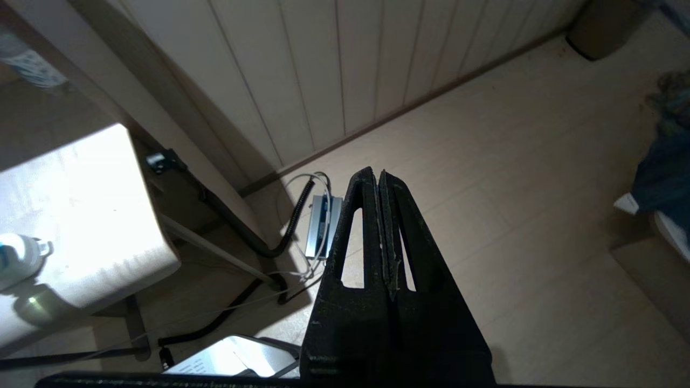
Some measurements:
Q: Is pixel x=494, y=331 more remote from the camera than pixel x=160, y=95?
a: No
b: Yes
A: b
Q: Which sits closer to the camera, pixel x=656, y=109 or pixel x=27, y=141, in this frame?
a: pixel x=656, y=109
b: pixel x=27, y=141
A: b
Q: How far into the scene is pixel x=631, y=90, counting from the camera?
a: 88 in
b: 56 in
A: b
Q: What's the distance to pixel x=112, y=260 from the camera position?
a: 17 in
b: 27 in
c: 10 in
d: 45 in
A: a
